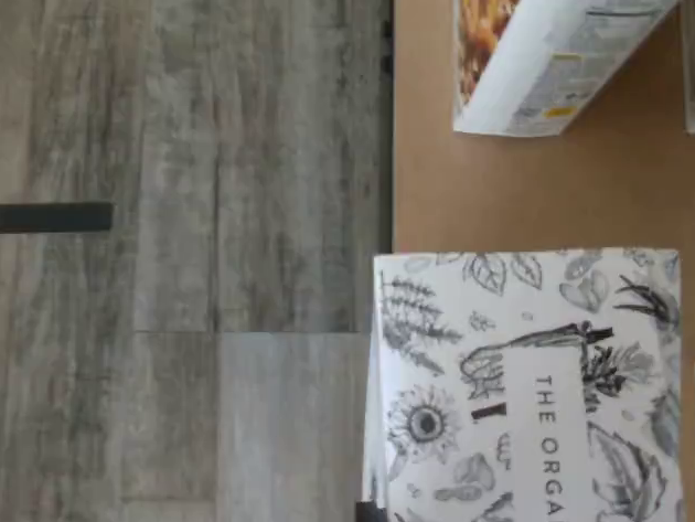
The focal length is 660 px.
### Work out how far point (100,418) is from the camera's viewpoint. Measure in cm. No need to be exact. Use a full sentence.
In camera coordinates, point (100,418) has a depth of 40 cm.

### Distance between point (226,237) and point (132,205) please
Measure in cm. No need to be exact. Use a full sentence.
Point (132,205) lies at a distance from point (226,237) of about 6 cm.

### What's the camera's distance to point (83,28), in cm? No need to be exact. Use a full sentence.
The z-distance from the camera to point (83,28) is 45 cm.

